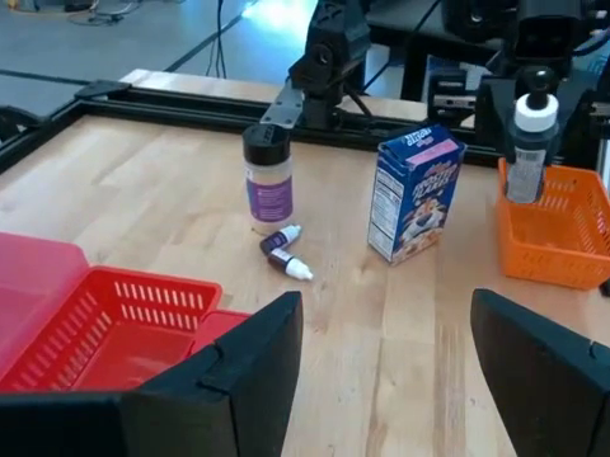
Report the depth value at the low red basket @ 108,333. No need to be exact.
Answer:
14 inches.
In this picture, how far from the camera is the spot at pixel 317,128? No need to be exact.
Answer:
That's 23 inches.
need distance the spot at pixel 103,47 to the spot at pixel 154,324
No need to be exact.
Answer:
About 135 inches.
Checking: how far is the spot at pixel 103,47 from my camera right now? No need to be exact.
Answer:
It's 125 inches away.
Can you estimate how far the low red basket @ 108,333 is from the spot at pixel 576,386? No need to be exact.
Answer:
It comes to 15 inches.
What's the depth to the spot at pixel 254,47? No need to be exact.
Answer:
I'd say 123 inches.
